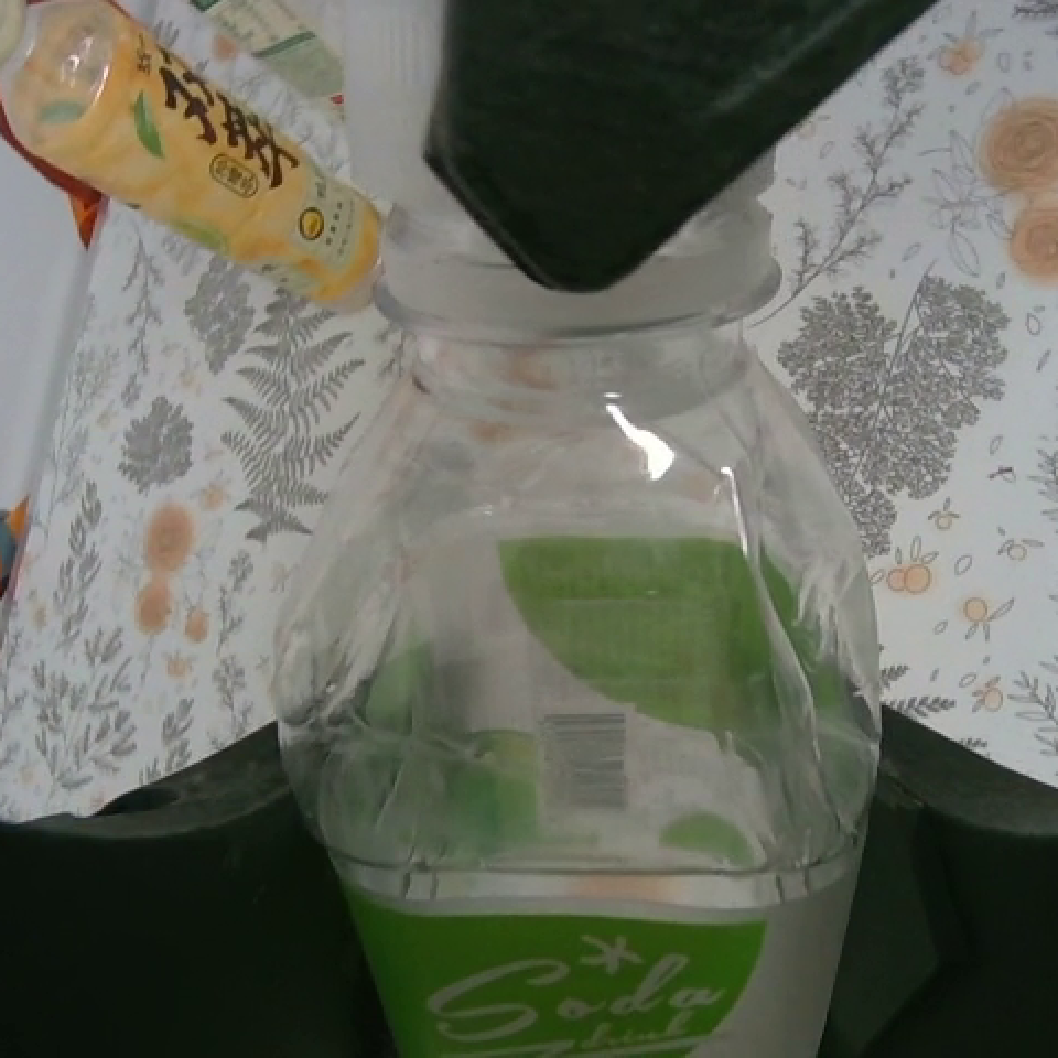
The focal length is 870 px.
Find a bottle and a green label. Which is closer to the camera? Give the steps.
Bottle: pixel (104, 104), depth ≈ 31.3 cm
Green label: pixel (477, 986), depth ≈ 7.8 cm
Comparison: 7.8 < 31.3
Closer: green label
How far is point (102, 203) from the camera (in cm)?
60.0
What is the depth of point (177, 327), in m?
0.529
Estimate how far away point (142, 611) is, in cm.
50.9
